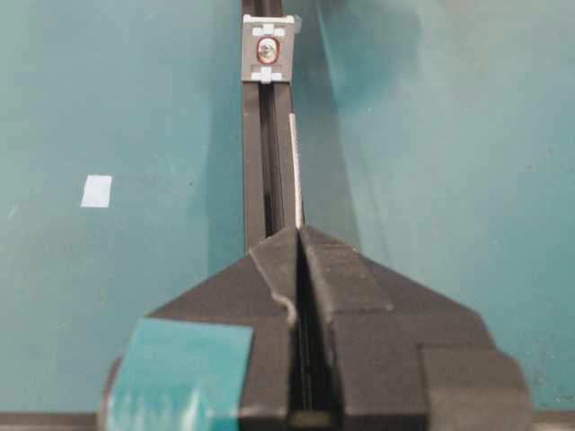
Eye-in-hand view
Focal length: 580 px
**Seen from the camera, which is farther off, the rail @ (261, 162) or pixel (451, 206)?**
pixel (451, 206)

